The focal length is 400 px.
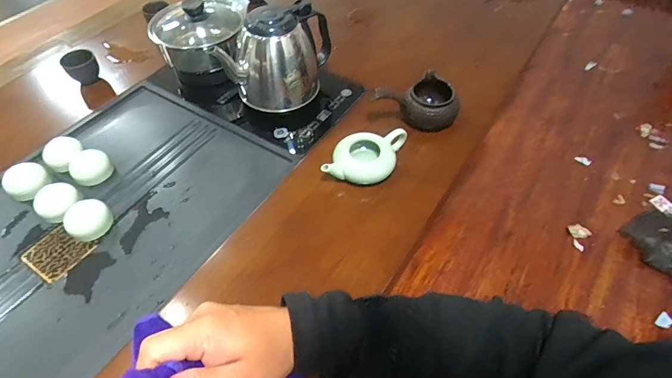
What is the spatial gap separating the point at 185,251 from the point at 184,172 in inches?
5.49

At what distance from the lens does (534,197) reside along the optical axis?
1.454m

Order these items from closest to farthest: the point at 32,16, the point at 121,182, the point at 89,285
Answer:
the point at 89,285
the point at 121,182
the point at 32,16

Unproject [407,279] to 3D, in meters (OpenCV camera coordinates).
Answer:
(0.214, 0.271, 1.191)

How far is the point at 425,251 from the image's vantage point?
4.138 ft

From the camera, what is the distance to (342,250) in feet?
1.765

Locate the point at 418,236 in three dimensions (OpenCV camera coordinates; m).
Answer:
(0.114, 0.065, 0.552)

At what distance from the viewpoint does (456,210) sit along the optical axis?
1414 mm

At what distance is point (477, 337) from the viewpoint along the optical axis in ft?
1.093

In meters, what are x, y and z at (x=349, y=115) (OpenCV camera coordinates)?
(0.022, -0.120, 0.652)

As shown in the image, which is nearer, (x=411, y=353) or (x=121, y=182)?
(x=411, y=353)

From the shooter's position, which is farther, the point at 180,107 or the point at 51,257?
the point at 180,107

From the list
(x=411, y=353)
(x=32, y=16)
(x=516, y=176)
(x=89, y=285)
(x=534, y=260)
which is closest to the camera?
(x=411, y=353)

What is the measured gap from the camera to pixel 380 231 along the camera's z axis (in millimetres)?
554

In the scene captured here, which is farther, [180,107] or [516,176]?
[516,176]

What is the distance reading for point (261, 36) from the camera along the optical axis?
59.1 cm

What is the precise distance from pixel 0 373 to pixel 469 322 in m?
0.493

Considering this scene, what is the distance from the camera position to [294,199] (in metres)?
0.567

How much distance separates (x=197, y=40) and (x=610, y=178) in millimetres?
1528

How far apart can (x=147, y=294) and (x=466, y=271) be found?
104.7 centimetres

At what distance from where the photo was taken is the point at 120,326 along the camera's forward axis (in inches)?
18.25

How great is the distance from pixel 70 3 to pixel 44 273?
2.237 metres

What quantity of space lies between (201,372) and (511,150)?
4.486 ft
